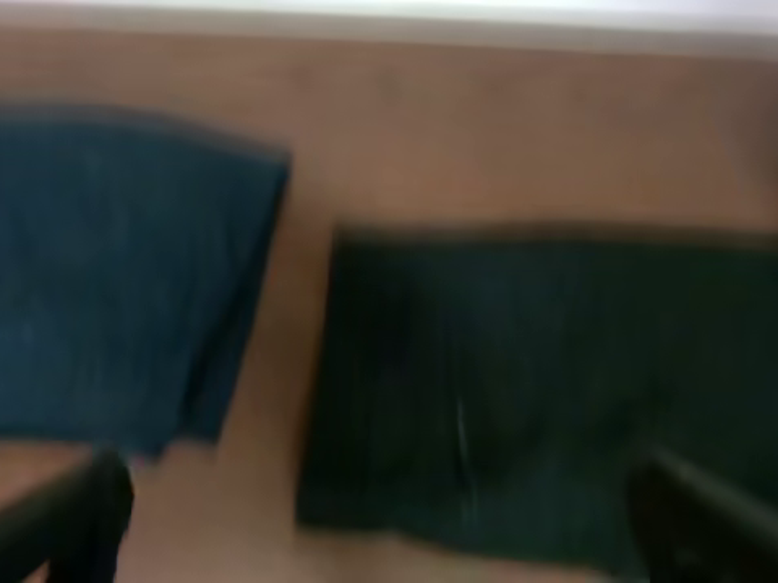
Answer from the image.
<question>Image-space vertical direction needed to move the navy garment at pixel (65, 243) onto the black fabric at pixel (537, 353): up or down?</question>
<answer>down</answer>
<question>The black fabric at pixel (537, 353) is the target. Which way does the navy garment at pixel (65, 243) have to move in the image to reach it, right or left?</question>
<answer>right</answer>
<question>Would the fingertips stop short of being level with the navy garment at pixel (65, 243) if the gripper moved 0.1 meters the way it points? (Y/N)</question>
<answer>Y.</answer>
